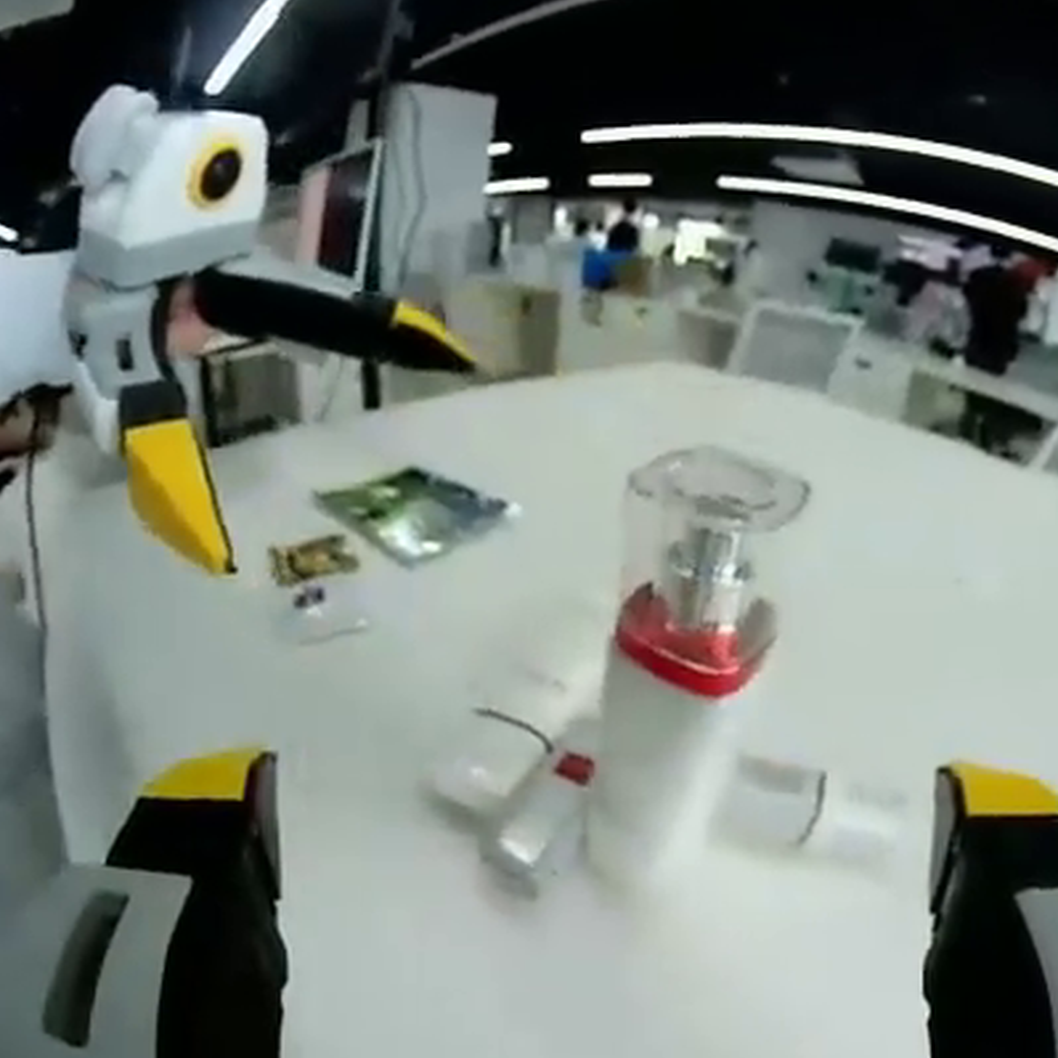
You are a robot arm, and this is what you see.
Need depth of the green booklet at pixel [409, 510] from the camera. 45.6 centimetres
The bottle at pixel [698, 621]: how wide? 3.8 centimetres
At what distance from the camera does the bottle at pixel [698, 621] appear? 13.5 centimetres
